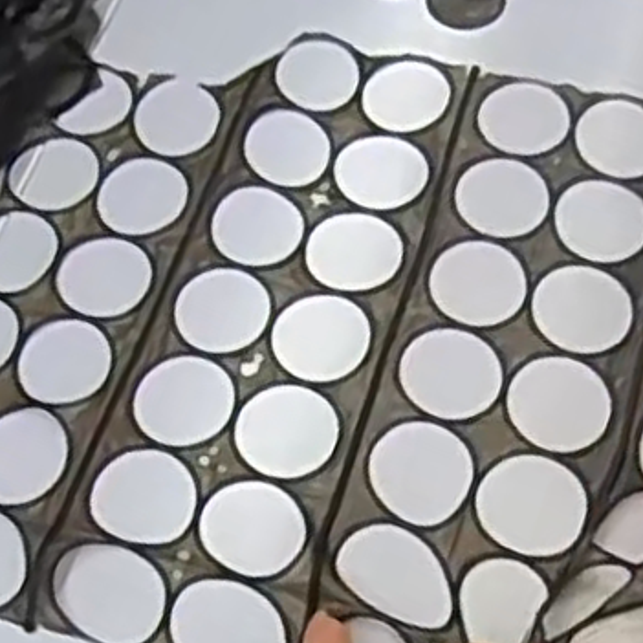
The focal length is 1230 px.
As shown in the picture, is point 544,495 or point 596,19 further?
point 596,19

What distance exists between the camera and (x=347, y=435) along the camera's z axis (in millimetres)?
371

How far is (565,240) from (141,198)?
0.140 meters

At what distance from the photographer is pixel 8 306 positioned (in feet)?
1.303

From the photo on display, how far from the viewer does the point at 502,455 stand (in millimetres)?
367

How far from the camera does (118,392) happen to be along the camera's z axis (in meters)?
0.381

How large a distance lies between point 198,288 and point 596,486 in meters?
0.137

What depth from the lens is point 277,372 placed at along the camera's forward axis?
382 millimetres

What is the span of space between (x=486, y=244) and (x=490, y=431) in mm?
64

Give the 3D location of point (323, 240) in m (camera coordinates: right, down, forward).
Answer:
(0.001, -0.026, 0.402)

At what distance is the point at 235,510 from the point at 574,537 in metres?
0.098

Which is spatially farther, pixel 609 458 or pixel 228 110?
pixel 228 110

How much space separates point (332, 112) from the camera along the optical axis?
0.425 meters

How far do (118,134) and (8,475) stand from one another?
12.7cm

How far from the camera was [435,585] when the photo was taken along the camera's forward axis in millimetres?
351

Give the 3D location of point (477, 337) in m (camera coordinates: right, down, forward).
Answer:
(0.048, 0.005, 0.384)

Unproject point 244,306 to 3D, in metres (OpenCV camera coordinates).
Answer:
(-0.025, -0.005, 0.393)

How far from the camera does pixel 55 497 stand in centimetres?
36.5

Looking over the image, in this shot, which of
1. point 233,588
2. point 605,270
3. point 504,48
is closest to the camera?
point 233,588

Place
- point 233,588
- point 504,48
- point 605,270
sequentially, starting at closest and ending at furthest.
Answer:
point 233,588 < point 605,270 < point 504,48

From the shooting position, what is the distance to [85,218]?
1.344 feet

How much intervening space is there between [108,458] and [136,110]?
0.425ft

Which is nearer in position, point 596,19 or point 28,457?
point 28,457
